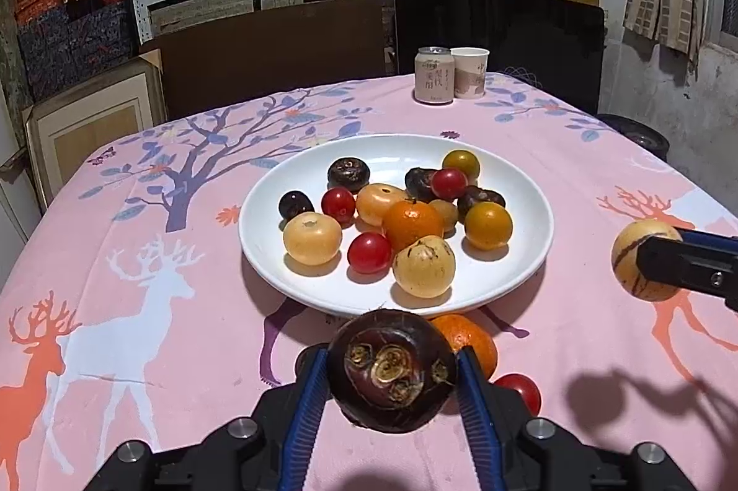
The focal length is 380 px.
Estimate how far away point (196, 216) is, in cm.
35.5
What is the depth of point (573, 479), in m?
0.06
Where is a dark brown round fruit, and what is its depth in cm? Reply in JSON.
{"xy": [390, 364], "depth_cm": 10.8}
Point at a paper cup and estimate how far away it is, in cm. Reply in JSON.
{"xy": [469, 60], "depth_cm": 55.5}
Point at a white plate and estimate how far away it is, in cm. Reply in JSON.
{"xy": [335, 289], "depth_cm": 26.8}
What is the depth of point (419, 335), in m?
0.11
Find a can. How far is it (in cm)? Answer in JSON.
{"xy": [435, 63], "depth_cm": 53.7}
